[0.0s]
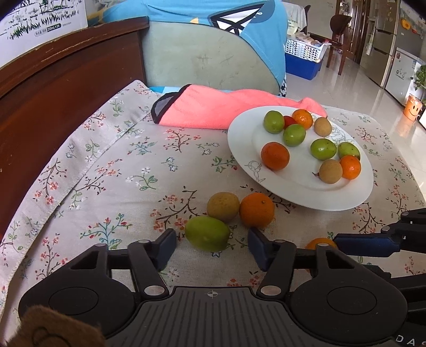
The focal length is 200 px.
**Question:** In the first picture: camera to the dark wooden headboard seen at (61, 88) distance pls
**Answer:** Estimated at 0.190 m.

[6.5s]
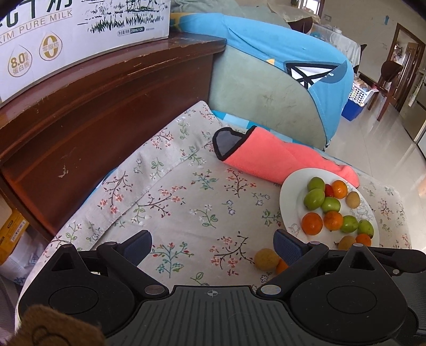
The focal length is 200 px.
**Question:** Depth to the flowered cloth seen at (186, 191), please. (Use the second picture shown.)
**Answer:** Depth: 0.286 m.

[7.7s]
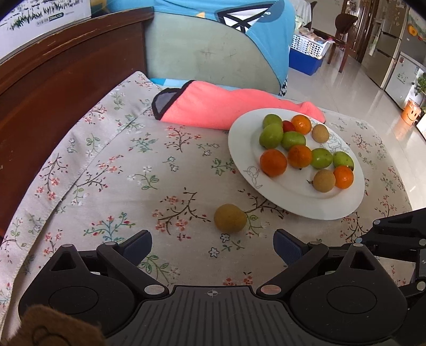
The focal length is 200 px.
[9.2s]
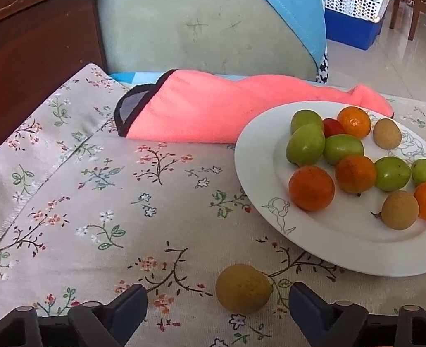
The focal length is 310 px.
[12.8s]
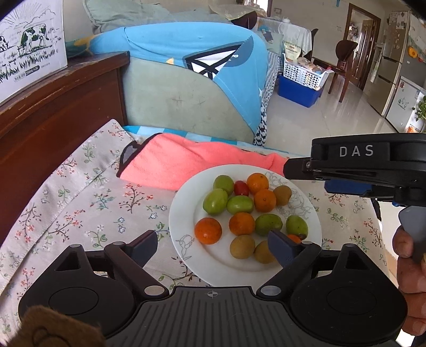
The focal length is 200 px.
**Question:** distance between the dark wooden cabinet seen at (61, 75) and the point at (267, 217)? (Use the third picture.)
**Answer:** Best guess: 0.313 m.

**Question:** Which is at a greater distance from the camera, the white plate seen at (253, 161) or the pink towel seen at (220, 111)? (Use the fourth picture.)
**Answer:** The pink towel, I'd say.

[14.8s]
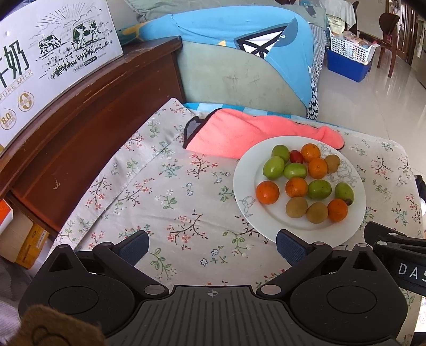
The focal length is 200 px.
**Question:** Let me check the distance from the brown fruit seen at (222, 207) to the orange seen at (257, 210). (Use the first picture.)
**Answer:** Best guess: 0.028 m.

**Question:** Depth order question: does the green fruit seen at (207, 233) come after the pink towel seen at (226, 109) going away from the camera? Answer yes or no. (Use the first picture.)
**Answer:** no

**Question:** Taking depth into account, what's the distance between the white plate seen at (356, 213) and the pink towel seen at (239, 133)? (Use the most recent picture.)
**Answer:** roughly 0.230 m

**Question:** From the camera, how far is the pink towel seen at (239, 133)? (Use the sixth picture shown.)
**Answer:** Somewhere near 0.336 m.

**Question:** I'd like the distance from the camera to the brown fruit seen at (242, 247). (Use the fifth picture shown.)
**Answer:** I'd say 0.207 m.

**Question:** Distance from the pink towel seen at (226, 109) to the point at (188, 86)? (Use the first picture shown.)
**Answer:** Looks like 0.081 m.

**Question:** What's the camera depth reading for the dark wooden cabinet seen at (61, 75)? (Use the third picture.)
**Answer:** Roughly 0.175 m from the viewpoint.

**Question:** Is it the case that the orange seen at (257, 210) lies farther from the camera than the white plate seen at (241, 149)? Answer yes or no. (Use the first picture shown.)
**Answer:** no

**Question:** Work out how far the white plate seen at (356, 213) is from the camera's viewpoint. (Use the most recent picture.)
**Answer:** 0.221 m.

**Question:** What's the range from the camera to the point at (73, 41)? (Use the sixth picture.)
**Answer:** Somewhere near 0.212 m.

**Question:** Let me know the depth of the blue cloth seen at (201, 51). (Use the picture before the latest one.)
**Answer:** Roughly 0.309 m.

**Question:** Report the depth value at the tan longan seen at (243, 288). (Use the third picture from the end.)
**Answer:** Depth: 0.152 m.

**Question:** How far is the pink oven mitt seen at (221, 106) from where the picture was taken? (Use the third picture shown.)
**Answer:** Depth: 0.285 m.

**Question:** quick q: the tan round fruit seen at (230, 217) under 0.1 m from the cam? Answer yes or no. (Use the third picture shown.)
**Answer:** no

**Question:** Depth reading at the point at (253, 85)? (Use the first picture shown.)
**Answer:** The point at (253, 85) sits about 0.389 m away.

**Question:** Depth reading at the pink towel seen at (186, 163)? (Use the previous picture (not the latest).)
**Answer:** Looks like 0.306 m.

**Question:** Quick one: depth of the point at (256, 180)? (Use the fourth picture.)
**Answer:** Estimated at 0.218 m.

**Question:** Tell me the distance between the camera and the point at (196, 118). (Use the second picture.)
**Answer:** That's 0.380 m.

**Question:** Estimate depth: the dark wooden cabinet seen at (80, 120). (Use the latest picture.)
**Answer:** The camera is 0.254 m from the dark wooden cabinet seen at (80, 120).

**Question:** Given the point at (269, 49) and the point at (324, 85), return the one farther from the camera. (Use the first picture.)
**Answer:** The point at (324, 85) is the farther one.

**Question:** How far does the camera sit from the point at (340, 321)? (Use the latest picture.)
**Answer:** I'd say 0.036 m.

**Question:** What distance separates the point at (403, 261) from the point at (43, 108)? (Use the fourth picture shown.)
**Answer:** Straight line: 0.347 m.

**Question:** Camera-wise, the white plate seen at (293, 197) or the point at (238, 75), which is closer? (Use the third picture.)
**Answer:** The white plate seen at (293, 197) is closest.

